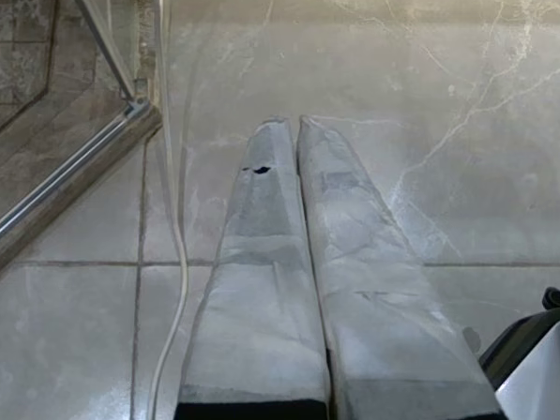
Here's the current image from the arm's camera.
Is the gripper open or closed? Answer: Closed, or nearly so.
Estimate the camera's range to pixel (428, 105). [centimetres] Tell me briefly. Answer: About 71.2 centimeters.
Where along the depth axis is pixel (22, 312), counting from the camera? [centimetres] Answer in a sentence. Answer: I'd say 63.1 centimeters.
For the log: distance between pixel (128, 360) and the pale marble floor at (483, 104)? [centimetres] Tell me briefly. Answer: About 48.4 centimeters.
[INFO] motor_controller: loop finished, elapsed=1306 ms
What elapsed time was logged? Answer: 1306 ms
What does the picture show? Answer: Two pale, wrapped gripper fingers point out over a glossy tiled floor, with a light cable and a metal-edged frame on the left and a black and silver object at the lower right.
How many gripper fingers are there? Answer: There are two gripper fingers.
